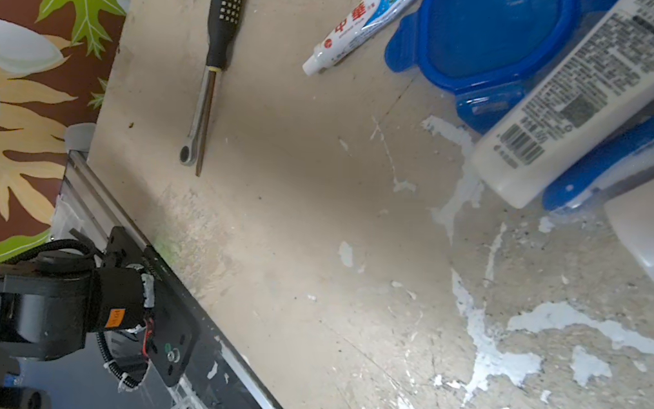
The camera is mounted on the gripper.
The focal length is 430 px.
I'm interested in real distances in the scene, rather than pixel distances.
distance the spot at pixel (240,0) and the spot at pixel (131,7)
24 centimetres.
Estimate depth: the spot at pixel (495,42).
27 centimetres.
distance from the spot at pixel (457,213) to the spot at pixel (278,39)?
21 centimetres.
Estimate the true distance between the spot at pixel (495,42) and the spot at pixel (155,84).
37 centimetres.
What's the depth of the spot at pixel (363,28) in this frame?
31 centimetres.
Which is further into the scene, the spot at pixel (278,39) or the spot at pixel (131,7)?
The spot at pixel (131,7).
Camera-to-spot at pixel (457,213) range?
28 centimetres.
the depth at the spot at pixel (240,0)?
40 centimetres.
